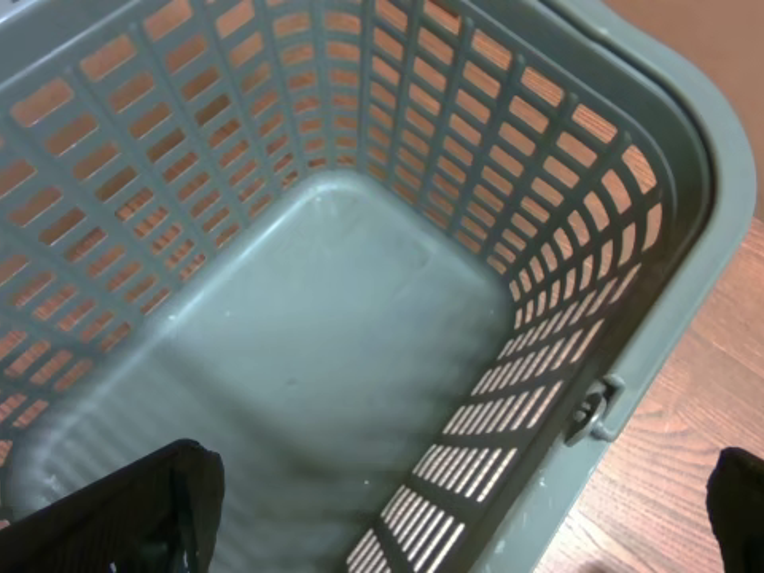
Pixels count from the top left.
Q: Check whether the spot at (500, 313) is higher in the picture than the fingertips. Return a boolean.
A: True.
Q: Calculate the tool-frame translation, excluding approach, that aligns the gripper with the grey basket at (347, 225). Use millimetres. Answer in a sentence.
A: The sideways and vertical offset from the gripper's axis to the grey basket at (347, 225) is 101 millimeters left and 82 millimeters down.
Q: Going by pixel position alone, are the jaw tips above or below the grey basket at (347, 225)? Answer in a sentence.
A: The jaw tips appear below the grey basket at (347, 225) in the picture.
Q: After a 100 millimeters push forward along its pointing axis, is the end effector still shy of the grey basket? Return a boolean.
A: true
